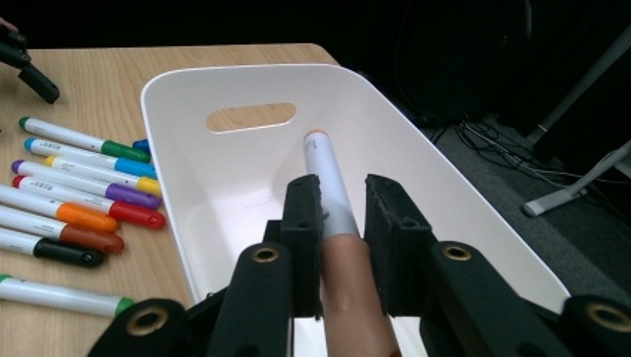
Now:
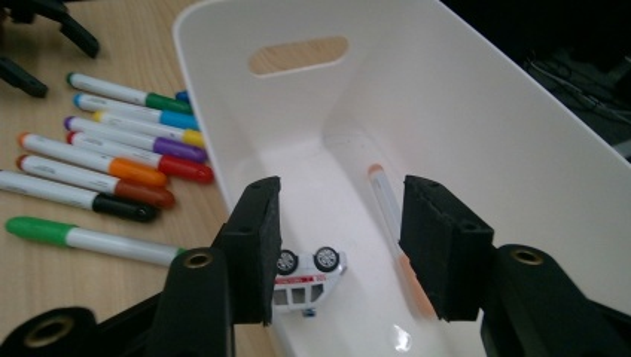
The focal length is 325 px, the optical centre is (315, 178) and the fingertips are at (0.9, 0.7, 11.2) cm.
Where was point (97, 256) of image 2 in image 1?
[32, 309]
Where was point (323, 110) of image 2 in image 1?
[273, 164]
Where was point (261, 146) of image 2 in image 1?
[213, 194]
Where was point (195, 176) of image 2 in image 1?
[147, 222]
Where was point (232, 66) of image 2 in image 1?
[192, 123]
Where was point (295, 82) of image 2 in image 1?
[248, 140]
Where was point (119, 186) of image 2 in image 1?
[66, 231]
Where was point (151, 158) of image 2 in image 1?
[102, 203]
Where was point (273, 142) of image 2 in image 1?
[225, 191]
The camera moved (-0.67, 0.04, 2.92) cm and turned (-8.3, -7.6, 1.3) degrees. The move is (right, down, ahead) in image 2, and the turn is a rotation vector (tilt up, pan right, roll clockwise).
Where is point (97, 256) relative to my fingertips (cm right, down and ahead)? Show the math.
Match in image 1: (32, 309)
Lens distortion: small
Without the rotation = (32, 309) rotated by (8.3, 7.6, -1.3) degrees = (112, 253)
Shift in x = 112 - 97 = 15 px
Pixels from centre = 112 - 315 = -203 px
Depth = (focal length * move right - pixels from centre * move ahead) / shift = (325 * (-0.67) - (-203) * 2.92) / 15 = (-217.75 - (-592.76)) / 15 = 375.01 / 15 = 25.0 cm
Right of the camera ~ -16.9 cm
Down from the camera ~ 6.1 cm
Offset = (right, down, depth) - fingertips = (-16.9, 6.1, 25.0) - (0.9, 0.7, 11.2) = (-17.8, 5.4, 13.8) cm
Between the fingers? no
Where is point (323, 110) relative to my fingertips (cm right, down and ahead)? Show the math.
Match in image 1: (273, 164)
Lens distortion: small
Without the rotation = (273, 164) rotated by (8.3, 7.6, -1.3) degrees = (315, 117)
Shift in x = 315 - 323 = -8 px, too small to triangulate
Depth by eye ~ 30.5 cm
Right of the camera = (x - centre x) * depth / focal length = (323 - 315) * 30.5 / 325 = 0.8 cm
Down from the camera = (y - centre y) * depth / focal length = (110 - 178) * 30.5 / 325 = -6.4 cm
Offset = (right, down, depth) - fingertips = (0.8, -6.4, 30.5) - (0.9, 0.7, 11.2) = (-0.1, -7.1, 19.3) cm
Between the fingers? no
